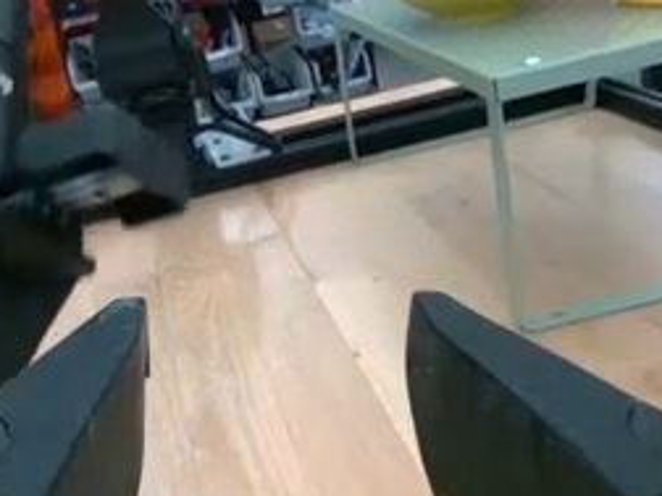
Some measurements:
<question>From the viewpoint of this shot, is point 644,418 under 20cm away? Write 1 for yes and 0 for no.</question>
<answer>1</answer>
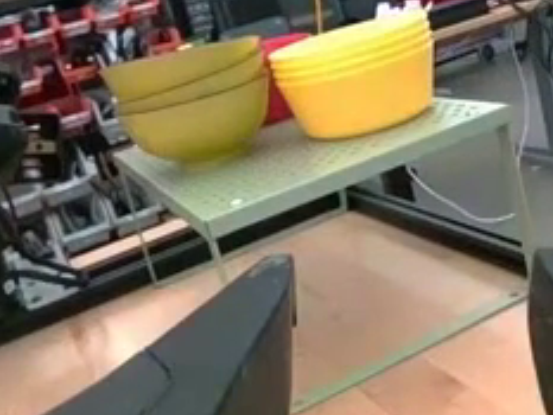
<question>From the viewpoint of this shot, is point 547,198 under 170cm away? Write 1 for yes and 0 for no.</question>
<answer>0</answer>
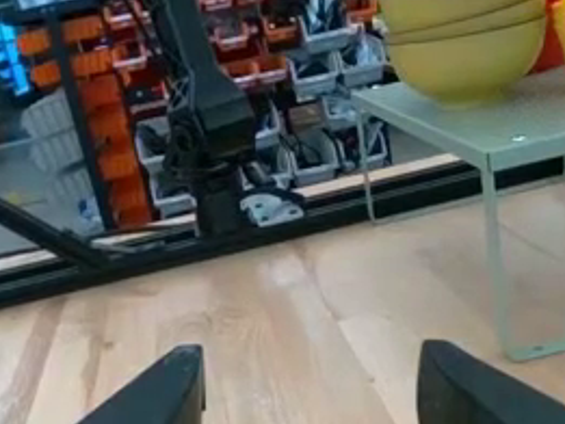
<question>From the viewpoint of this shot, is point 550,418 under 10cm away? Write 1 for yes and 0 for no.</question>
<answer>1</answer>
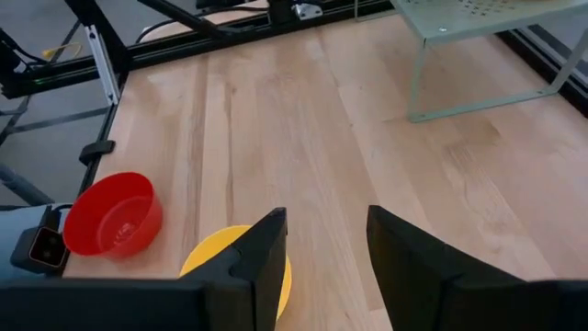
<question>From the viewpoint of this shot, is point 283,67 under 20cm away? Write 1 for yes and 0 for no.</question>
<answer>0</answer>
